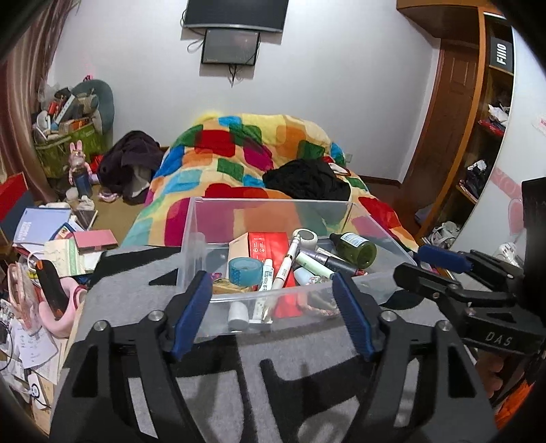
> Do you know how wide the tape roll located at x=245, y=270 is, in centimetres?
3.5 cm wide.
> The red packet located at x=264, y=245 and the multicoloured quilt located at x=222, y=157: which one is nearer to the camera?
the red packet
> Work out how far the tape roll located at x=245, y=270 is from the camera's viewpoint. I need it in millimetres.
Roughly 206 mm.
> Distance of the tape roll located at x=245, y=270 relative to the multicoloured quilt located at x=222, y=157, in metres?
It comes to 0.595 m.
